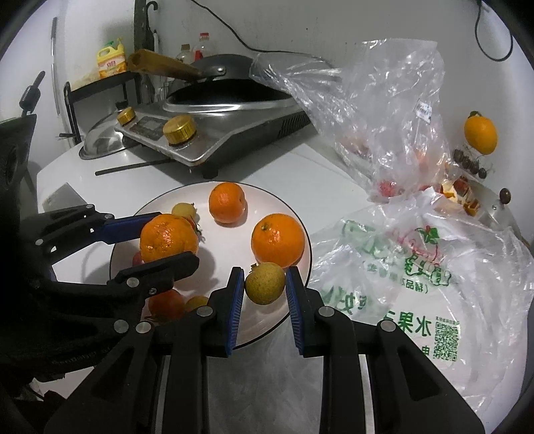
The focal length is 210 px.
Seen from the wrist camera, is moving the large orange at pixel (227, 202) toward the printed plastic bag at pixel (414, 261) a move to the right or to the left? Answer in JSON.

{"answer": "right"}

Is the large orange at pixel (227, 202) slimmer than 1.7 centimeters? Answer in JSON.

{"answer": false}

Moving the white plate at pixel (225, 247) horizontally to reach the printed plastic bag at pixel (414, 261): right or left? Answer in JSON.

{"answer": "right"}

